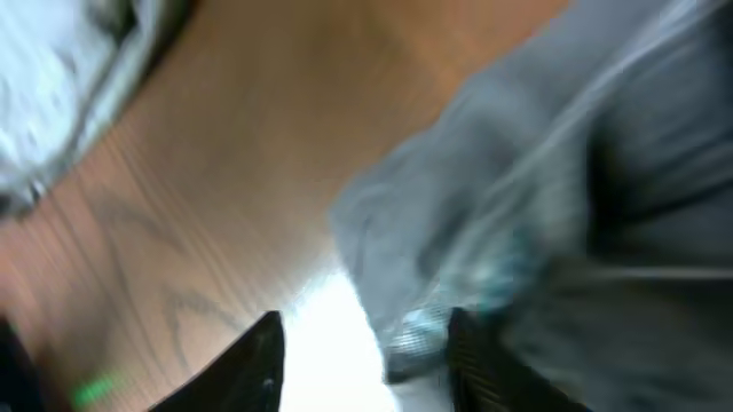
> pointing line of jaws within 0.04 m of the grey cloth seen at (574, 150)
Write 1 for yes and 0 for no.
0
